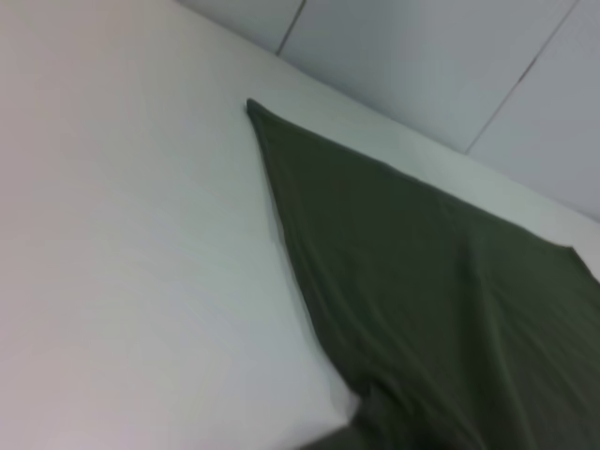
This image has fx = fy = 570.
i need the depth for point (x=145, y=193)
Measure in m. I'd say 0.372 metres.
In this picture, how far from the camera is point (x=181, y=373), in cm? Depth: 25.7 centimetres.
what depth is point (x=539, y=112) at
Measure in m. The depth is 1.027 metres.
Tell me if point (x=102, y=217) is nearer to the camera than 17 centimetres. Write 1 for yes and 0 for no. 0
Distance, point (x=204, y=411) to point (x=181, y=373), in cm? 2.1 centimetres
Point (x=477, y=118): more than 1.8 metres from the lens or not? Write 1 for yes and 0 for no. 0
